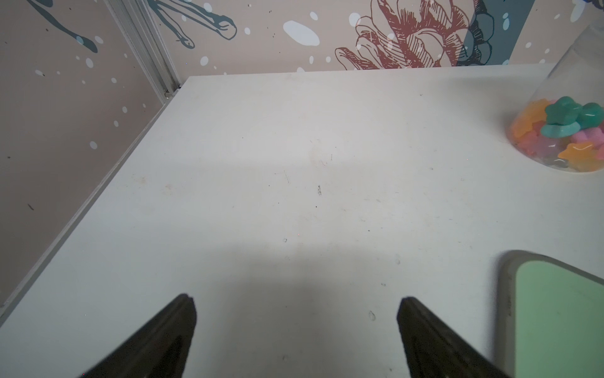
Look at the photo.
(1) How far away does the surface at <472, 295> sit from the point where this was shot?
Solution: ~14.9 cm
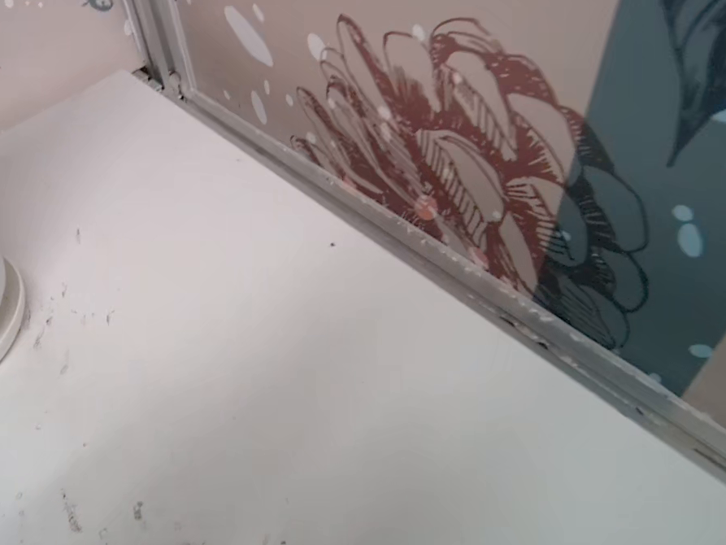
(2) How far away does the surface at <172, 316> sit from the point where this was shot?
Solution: ~31.3 cm
